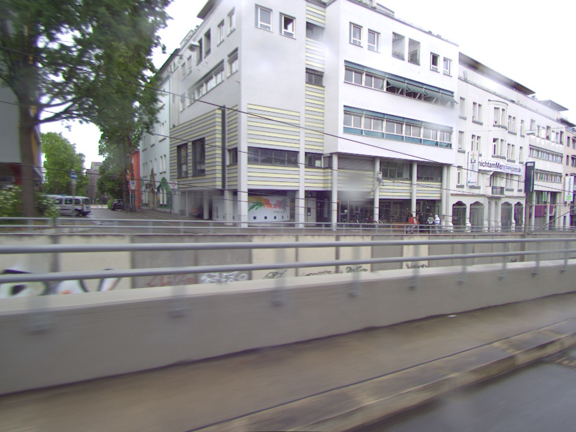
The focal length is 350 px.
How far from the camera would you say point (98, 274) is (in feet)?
33.5

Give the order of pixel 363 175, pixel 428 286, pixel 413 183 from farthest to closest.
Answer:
1. pixel 413 183
2. pixel 363 175
3. pixel 428 286

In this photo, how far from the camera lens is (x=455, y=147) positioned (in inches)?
1458

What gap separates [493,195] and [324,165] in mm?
26548

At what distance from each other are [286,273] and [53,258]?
745 cm

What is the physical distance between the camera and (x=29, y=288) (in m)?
9.48

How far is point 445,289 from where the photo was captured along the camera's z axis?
495 cm

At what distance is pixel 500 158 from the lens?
42.2 meters

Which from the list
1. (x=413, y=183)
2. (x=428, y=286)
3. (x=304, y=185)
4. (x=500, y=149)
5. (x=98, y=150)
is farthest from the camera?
(x=98, y=150)

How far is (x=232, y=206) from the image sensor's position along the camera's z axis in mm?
28728

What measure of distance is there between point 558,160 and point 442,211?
121ft

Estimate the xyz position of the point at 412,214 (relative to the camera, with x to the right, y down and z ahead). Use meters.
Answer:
(11.81, -0.14, 33.71)

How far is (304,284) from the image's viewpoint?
545 inches

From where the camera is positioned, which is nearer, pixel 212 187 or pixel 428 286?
pixel 428 286

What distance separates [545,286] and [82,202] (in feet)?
119

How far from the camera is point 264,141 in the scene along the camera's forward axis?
26.2 m

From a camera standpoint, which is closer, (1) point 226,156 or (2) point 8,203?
(2) point 8,203

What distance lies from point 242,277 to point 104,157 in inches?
2829

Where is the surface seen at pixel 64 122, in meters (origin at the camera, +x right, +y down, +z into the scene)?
(-11.09, -4.45, 17.56)

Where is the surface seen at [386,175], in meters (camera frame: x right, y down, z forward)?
(9.01, -3.53, 32.38)

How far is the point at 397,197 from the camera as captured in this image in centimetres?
3446

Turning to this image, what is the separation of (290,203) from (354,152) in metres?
8.00

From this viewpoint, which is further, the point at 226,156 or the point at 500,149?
the point at 500,149
